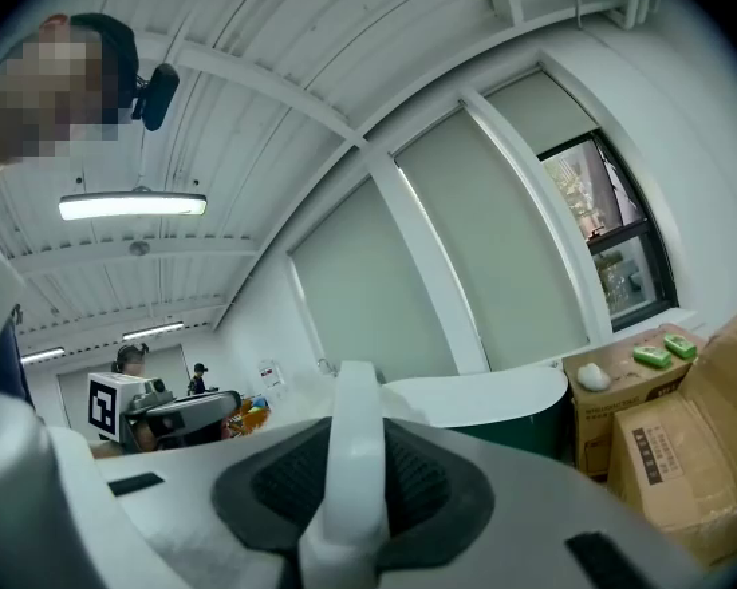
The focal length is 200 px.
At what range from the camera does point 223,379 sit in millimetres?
3796

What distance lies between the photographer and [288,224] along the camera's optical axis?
235.6cm

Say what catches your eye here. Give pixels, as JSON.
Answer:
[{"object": "white handle", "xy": [357, 415]}]

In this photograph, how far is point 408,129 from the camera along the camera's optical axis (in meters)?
1.473

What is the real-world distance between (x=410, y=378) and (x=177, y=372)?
4.953 meters

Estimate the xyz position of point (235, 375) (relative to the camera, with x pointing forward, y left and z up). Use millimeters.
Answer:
(3988, 3128, -1857)

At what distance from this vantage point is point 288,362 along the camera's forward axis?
103.27 inches

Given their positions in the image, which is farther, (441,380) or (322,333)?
(322,333)

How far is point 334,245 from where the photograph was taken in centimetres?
217.4

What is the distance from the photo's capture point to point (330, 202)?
2059 mm

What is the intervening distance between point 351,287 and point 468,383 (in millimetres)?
1382

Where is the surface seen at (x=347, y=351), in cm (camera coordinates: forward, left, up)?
(218.1, 22.9, -63.1)

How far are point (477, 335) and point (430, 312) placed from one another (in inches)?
16.19

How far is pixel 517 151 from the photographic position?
1.031 metres

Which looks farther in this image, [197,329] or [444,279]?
[197,329]

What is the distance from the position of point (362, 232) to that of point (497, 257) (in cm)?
121.5

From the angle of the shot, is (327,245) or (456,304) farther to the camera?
(327,245)

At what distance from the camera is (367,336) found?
201.7 centimetres
